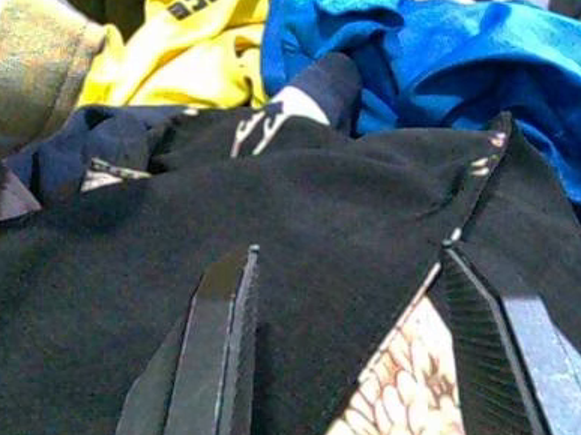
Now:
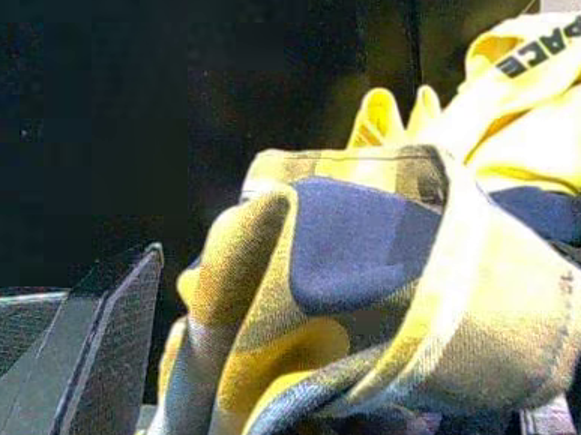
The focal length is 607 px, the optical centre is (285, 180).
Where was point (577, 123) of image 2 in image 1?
[223, 57]
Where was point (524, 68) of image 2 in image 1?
[189, 12]
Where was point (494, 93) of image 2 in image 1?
[164, 30]
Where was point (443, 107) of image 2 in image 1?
[125, 41]
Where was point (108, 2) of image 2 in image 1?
out of view
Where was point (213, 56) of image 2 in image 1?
out of view
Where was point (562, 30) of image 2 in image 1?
out of view
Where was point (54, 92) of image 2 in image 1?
out of view
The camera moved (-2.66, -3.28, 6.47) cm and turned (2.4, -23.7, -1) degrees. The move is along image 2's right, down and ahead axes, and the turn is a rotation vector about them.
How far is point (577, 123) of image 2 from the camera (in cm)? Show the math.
In image 1: (223, 57)
Lens distortion: small
With the camera's turn undone = (223, 57) rotated by (-2.4, 23.7, 1) degrees = (482, 80)
Disparity in x = 482 - 577 = -95 px
Pixels from centre = 482 - 285 = 197 px
Depth = (focal length × move right - pixels from centre × move ahead) / disparity = (607 × (-2.66) - 197 × 6.47) / (-95) = (-1614.62 - 1274.59) / (-95) = -2889.21 / (-95) = 30.4 cm
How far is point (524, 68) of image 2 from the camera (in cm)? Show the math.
In image 1: (189, 12)
Lens distortion: small
With the camera's turn undone = (189, 12) rotated by (-2.4, 23.7, 1) degrees = (447, 37)
Disparity in x = 447 - 524 = -77 px
Pixels from centre = 447 - 285 = 162 px
Depth = (focal length × move right - pixels from centre × move ahead) / disparity = (607 × (-2.66) - 162 × 6.47) / (-77) = (-1614.62 - 1048.14) / (-77) = -2662.76 / (-77) = 34.6 cm
